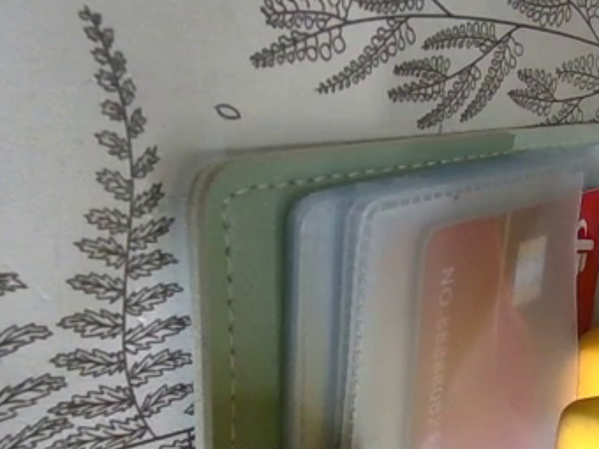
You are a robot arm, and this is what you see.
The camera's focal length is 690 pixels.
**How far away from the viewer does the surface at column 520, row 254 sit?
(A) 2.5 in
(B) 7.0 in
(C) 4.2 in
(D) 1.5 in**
(C) 4.2 in

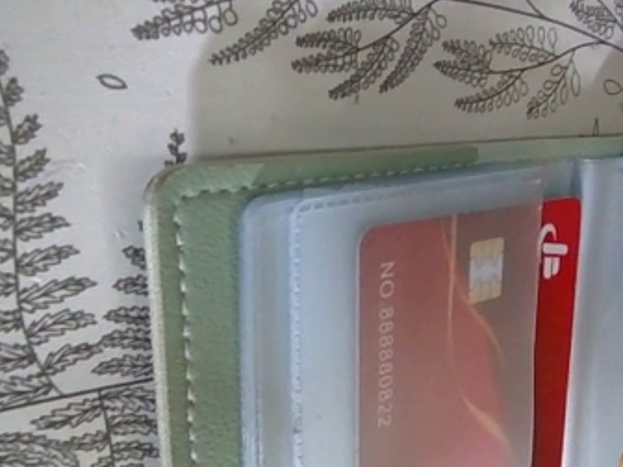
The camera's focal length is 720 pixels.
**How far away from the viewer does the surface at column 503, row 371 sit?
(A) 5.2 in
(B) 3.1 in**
(A) 5.2 in

